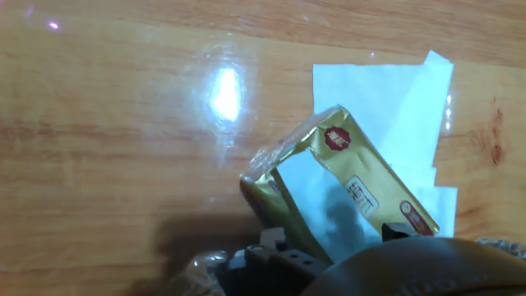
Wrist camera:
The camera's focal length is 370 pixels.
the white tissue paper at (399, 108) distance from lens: 326 mm
